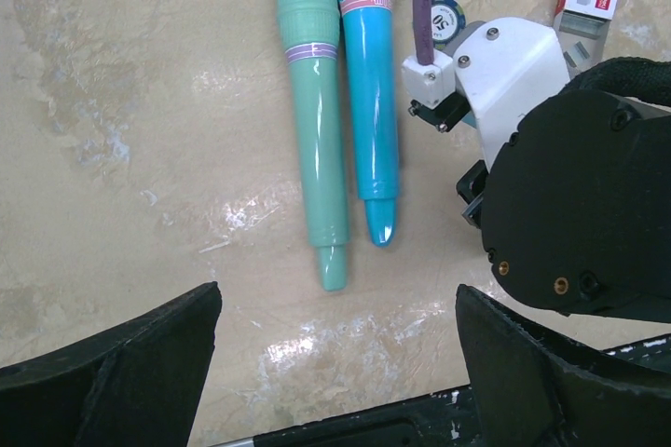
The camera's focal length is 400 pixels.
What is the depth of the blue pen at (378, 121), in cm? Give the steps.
Actual size ≈ 3.1 cm
Opposite edges: (353, 123), (396, 121)
Size in the image = √((396 − 353)² + (123 − 121)²) = 43 px
Distance from the camera = focal length × actual size / size in the image = 400 × 3.1 / 43 = 28.8 cm
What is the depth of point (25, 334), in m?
0.324
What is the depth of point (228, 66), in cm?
30.9
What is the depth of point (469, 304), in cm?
13.0
